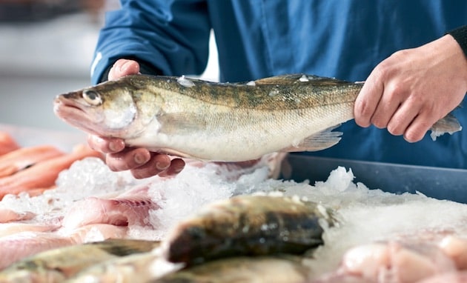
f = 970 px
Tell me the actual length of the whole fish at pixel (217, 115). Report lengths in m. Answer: About 0.449 m
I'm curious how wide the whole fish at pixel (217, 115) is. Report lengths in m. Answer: About 0.086 m
